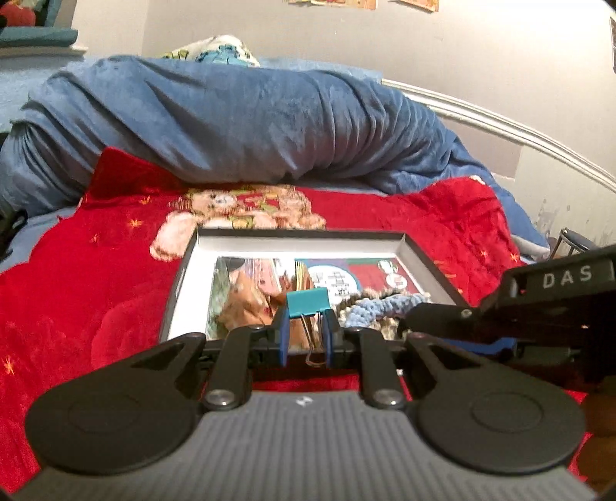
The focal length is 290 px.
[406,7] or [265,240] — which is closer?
[265,240]

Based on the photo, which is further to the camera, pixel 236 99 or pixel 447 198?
pixel 447 198

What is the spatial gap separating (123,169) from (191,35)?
3.064 feet

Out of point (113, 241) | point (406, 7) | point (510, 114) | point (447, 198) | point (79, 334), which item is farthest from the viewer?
point (510, 114)

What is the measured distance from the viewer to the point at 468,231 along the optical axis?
1.842ft

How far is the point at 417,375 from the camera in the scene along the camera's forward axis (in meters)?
0.077

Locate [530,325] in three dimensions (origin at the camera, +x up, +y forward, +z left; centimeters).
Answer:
(-3.3, 8.7, -9.2)

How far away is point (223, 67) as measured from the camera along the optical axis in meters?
0.515

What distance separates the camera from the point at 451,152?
2.502ft

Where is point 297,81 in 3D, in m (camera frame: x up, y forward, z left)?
(0.352, 0.546, 0.017)

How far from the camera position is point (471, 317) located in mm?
122

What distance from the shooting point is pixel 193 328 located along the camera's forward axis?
269mm

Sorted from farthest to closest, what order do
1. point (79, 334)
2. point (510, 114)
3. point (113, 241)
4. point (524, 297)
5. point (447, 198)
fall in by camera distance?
point (510, 114) > point (447, 198) > point (113, 241) > point (79, 334) > point (524, 297)

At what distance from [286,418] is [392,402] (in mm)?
25

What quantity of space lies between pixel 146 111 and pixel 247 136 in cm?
22.0

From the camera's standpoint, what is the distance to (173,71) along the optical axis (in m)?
0.484

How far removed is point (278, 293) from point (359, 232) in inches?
6.71

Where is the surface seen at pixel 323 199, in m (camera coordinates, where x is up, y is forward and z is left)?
(0.103, 0.632, -0.041)

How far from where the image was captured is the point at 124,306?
0.896 feet

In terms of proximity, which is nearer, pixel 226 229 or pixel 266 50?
pixel 226 229

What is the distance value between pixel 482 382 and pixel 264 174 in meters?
0.619

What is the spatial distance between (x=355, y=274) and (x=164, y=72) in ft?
1.846

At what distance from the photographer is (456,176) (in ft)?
2.401
